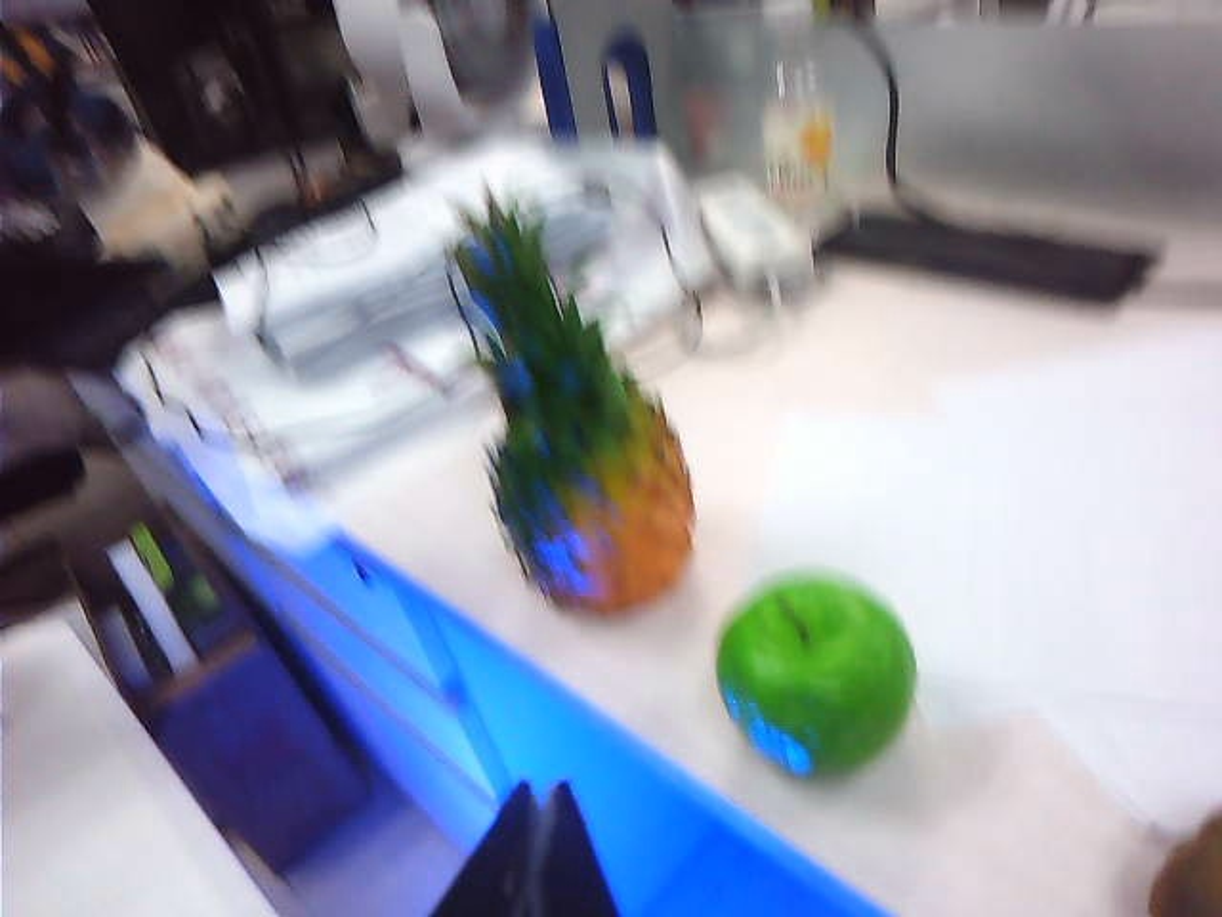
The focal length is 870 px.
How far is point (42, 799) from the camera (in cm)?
49.5
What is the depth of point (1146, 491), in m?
0.462
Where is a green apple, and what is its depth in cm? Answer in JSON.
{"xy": [816, 667], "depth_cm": 33.2}
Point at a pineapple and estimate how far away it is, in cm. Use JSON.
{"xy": [592, 488], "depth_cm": 39.3}
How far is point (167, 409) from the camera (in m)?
0.678
